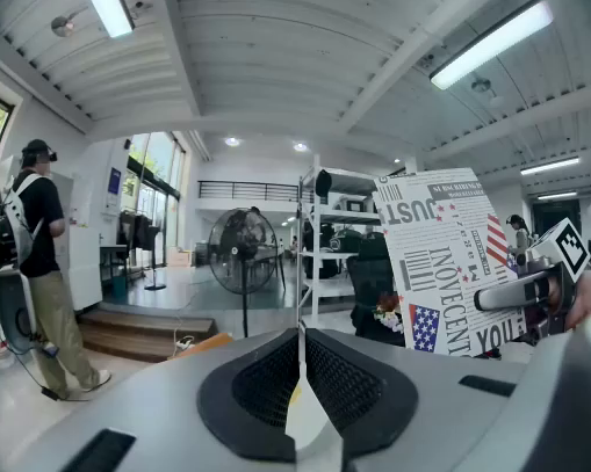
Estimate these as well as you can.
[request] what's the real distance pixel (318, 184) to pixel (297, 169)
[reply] 6.73 metres
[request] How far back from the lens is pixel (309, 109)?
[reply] 2.08 metres
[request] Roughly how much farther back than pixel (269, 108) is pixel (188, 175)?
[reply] 4.14 metres
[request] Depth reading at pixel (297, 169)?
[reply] 7.83 metres
